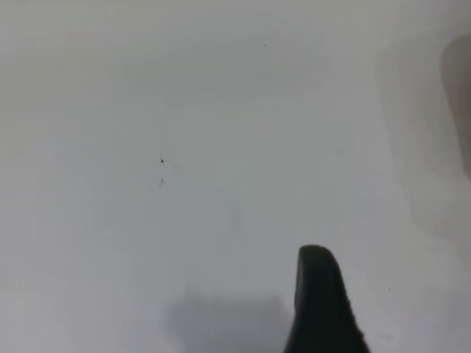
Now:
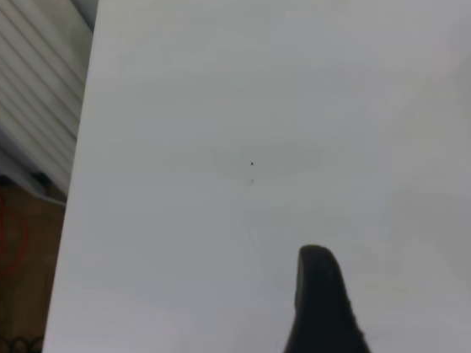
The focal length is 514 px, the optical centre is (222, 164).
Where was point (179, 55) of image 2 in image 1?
[76, 20]
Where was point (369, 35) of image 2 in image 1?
[298, 10]
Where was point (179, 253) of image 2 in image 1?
[68, 272]
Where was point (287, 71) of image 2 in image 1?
[204, 49]
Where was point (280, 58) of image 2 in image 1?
[196, 32]
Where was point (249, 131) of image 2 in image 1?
[157, 123]
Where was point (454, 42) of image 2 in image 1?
[391, 25]
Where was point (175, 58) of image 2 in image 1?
[70, 24]
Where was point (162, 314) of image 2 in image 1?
[46, 346]
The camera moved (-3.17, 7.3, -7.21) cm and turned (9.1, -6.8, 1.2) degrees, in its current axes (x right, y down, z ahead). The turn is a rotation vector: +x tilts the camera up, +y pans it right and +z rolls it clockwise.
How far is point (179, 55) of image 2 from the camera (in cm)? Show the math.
In image 1: (76, 20)
Lens distortion: small
With the camera's turn undone = (76, 20) rotated by (-9.1, 6.8, -1.2) degrees = (142, 110)
Disparity in y = 110 - 55 = 55 px
Pixels from centre = 110 - 164 = -54 px
Depth = (focal length × move down - pixels from centre × move ahead) / disparity = (514 × 7.3 - (-54) × (-7.21)) / 55 = (3752.2 - 389.34) / 55 = 3362.86 / 55 = 61.1 cm
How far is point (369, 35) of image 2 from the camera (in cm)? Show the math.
In image 1: (298, 10)
Lens distortion: small
With the camera's turn undone = (298, 10) rotated by (-9.1, 6.8, -1.2) degrees = (356, 91)
Disparity in y = 91 - 35 = 56 px
Pixels from centre = 91 - 164 = -73 px
Depth = (focal length × move down - pixels from centre × move ahead) / disparity = (514 × 7.3 - (-73) × (-7.21)) / 56 = (3752.2 - 526.33) / 56 = 3225.87 / 56 = 57.6 cm
